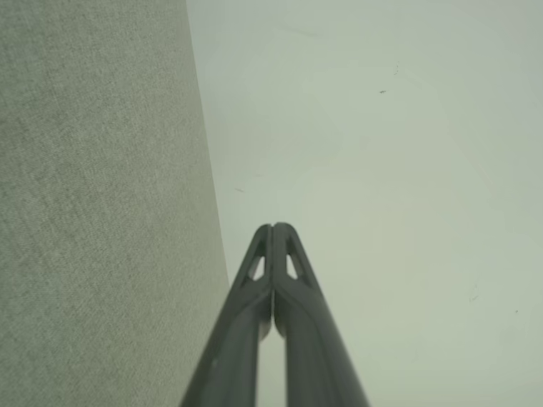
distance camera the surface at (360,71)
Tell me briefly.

Estimated at 480mm.

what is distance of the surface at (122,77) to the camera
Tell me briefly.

269mm or so.

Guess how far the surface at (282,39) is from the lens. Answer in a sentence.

The surface at (282,39) sits about 476mm away.

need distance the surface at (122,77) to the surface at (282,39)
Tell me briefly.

Best guess: 274mm.

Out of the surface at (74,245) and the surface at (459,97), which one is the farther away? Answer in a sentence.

The surface at (459,97), it's more distant.

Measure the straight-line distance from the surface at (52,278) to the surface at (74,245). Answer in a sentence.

I'd say 24mm.

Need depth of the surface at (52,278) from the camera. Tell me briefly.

Roughly 182mm.

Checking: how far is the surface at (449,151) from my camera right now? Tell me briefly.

509mm, roughly.

